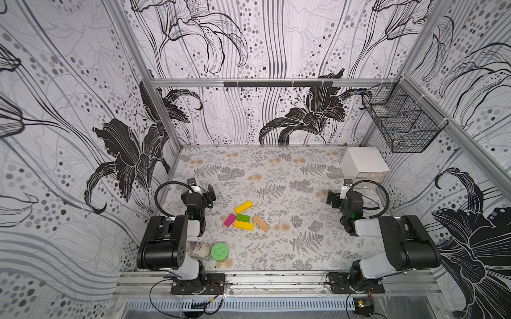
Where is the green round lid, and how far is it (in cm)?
(219, 251), 79.1 cm
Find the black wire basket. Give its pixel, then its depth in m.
(404, 117), 0.908 m
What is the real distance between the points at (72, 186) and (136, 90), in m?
0.48
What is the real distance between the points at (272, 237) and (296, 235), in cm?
10.6
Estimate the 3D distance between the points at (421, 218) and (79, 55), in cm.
137.3
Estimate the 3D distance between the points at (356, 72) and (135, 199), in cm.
117.1
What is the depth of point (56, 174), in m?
0.53
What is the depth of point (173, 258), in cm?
44.6
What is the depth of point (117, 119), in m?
0.74
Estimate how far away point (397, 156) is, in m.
0.98
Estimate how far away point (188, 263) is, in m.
0.58
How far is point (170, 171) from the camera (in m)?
1.18
